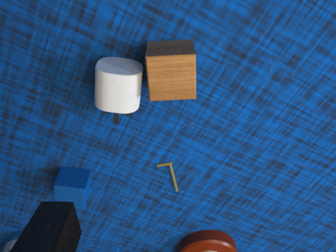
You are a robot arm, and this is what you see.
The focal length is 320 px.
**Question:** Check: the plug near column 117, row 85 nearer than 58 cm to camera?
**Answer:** Yes.

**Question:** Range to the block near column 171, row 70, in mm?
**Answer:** About 273 mm.

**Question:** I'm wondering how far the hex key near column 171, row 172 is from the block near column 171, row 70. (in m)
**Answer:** About 0.156 m.

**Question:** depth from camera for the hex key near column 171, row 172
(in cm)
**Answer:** About 38.9 cm.

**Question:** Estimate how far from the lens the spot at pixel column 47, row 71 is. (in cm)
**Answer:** About 32.0 cm.

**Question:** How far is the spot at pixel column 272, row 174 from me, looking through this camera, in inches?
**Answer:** About 15.6 in.

